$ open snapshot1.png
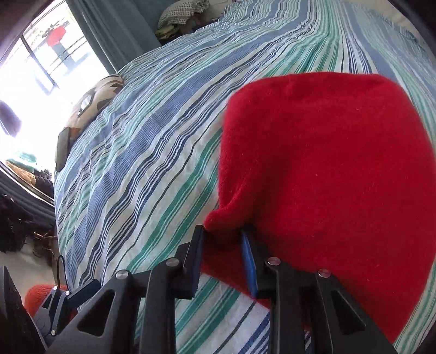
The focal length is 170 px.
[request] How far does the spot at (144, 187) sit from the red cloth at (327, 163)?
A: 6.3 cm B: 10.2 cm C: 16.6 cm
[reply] C
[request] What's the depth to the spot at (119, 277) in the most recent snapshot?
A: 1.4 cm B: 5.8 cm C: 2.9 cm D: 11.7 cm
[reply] B
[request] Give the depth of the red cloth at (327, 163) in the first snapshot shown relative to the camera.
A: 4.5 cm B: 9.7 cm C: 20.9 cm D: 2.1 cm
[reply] B
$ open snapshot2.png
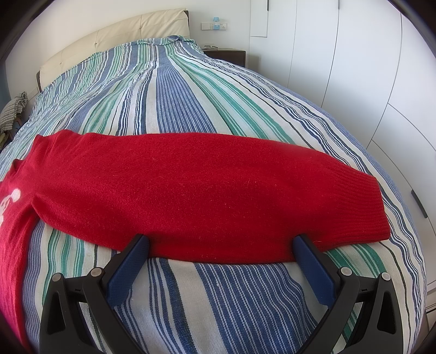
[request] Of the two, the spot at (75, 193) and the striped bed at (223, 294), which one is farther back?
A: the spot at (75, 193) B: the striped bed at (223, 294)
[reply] A
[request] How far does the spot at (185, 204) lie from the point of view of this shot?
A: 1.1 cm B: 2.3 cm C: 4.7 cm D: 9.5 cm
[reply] D
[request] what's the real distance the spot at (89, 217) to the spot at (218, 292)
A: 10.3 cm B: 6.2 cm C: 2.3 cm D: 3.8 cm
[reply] A
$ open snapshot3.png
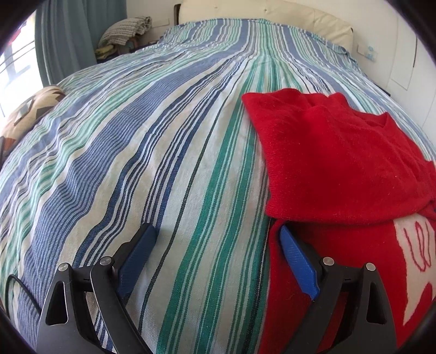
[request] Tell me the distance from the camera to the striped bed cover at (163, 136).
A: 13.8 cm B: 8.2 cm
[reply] A
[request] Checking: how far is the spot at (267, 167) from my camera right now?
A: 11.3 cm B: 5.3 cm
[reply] A
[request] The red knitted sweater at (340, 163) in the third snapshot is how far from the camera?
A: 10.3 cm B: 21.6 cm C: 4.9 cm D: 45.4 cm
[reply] A
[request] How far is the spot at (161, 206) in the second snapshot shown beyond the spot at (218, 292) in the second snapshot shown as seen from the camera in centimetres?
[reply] 2.1 cm
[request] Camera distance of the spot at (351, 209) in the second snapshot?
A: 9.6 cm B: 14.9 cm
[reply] A
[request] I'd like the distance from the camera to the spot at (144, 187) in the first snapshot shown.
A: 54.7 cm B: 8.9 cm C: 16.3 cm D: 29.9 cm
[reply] C
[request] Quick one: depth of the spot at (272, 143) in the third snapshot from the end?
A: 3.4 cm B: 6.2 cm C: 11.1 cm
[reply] C
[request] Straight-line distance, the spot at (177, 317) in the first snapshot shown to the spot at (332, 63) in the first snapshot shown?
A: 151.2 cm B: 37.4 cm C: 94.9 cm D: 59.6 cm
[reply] B
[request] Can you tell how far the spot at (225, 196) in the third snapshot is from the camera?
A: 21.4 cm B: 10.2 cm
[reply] B
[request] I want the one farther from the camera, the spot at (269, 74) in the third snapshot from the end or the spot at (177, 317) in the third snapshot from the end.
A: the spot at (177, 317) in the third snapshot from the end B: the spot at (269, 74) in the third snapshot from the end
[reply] B
